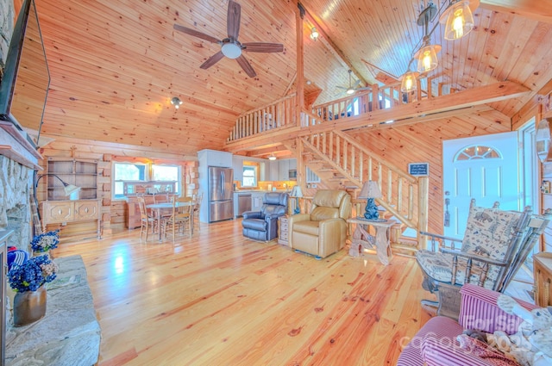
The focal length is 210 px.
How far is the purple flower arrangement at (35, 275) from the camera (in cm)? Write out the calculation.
Endpoints: (9, 285), (55, 263)
Physical span ≈ 30.4 cm
Apparent span = √((55 − 9)² + (285 − 263)²) = 51 px
Distance from the camera = focal length × physical span ÷ apparent span = 210 × 30.4 ÷ 51 = 125.2 cm
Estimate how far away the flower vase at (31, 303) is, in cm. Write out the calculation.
Endpoints: (44, 286), (15, 326)
Physical span ≈ 30.1 cm
Apparent span = √((44 − 15)² + (326 − 286)²) = 49 px
Distance from the camera = focal length × physical span ÷ apparent span = 210 × 30.1 ÷ 49 = 129.0 cm
